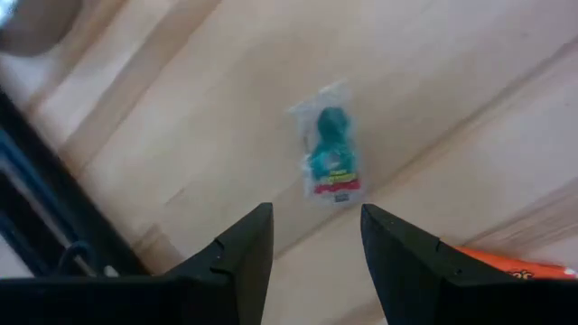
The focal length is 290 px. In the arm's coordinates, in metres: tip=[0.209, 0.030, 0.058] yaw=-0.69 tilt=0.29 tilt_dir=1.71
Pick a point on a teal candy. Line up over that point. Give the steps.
Teal candy: pixel (330, 154)
Going straight down, the gripper lands at: (333, 181)
Gap right in the picture: about -0.001 m
Gap up in the picture: about 0.016 m
Picture right, in the arm's axes = (cos(yaw), sin(yaw)) = (cos(-0.69), sin(-0.69)) = (0.771, -0.637)
Picture up, in the arm's axes = (-sin(yaw), cos(yaw)) = (0.637, 0.771)
Move = gap right * picture right + gap up * picture up = -0.001 * (0.771, -0.637) + 0.016 * (0.637, 0.771) = (0.009, 0.013) m
Goal = tip + move = (0.209, 0.030) + (0.009, 0.013) = (0.218, 0.043) m
Distance to move = sqrt(0.009^2 + 0.013^2) = 0.016 m
Lined up to begin with (within 0.02 m)? 0.016 < 0.02, so yes
